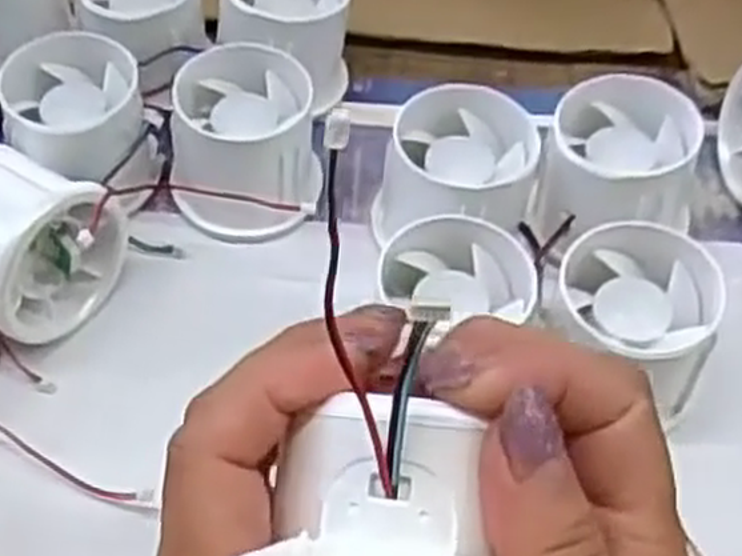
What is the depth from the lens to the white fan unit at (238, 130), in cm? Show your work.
Edges: (247, 42), (247, 242)
Actual span parallel to the image plane ≈ 7.5 cm
Span in the image = 242 - 42 = 200 px
Focal length ≈ 1050 px
Depth = focal length * actual span / span in the image = 1050 * 7.5 / 200 = 39.4 cm
